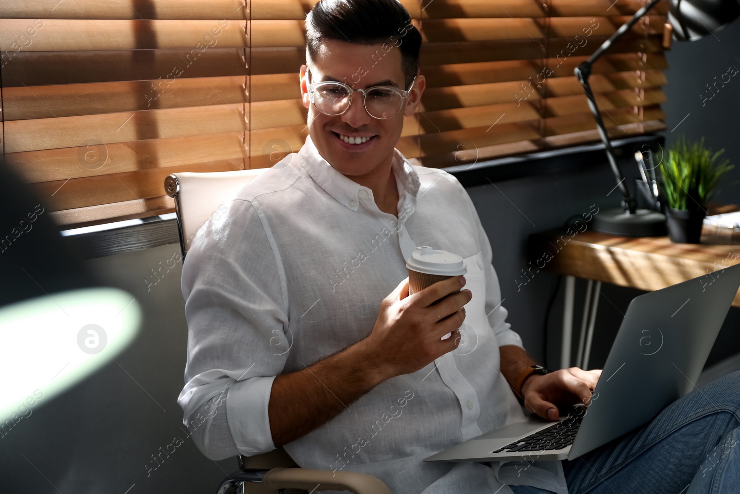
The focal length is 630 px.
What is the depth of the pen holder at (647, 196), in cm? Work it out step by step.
Edge pixels: (635, 179), (663, 212)
Physical size ~ 16.6 cm
Size in pixels = sqrt((663 - 635)**2 + (212 - 179)**2) = 43 px
Depth = focal length * physical size / size in pixels = 630 * 16.6 / 43 = 243.2 cm
